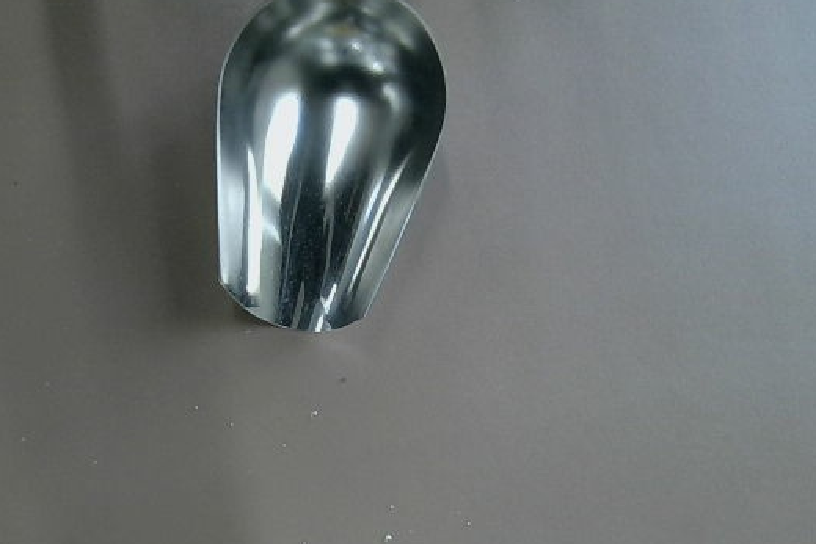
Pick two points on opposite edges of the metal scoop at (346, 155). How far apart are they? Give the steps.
True size ≈ 9.4 cm
Opposite edges: (217, 155), (433, 155)
Apparent size = 433 − 217 = 216 px
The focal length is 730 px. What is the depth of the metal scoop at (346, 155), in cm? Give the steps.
Depth = focal length × true size ÷ apparent size = 730 × 9.4 ÷ 216 = 31.8 cm
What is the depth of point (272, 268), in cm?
32.8
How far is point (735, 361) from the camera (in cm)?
34.5
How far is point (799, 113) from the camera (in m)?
0.347
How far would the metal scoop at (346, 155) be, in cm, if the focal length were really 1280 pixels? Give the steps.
Depth = focal length × true size ÷ apparent size = 1280 × 9.4 ÷ 216 = 55.7 cm
